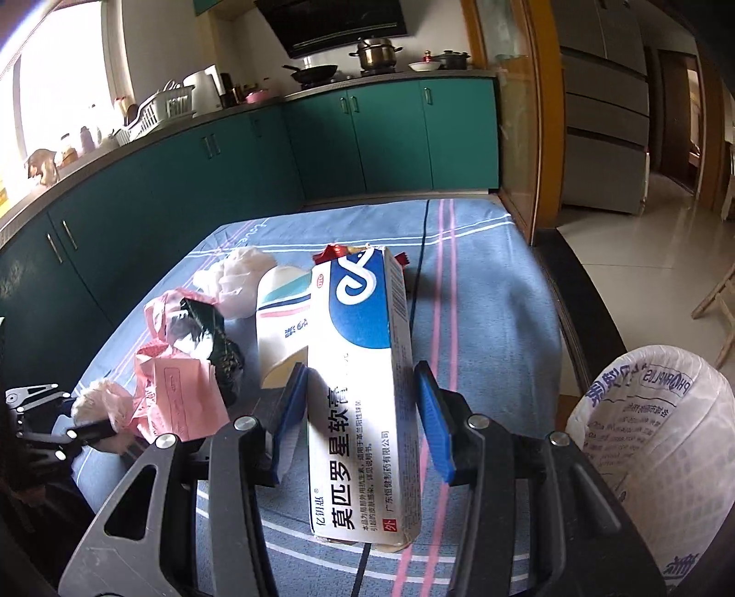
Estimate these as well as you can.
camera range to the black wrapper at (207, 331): 16.4 cm
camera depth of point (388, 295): 12.3 cm
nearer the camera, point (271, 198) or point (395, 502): point (395, 502)
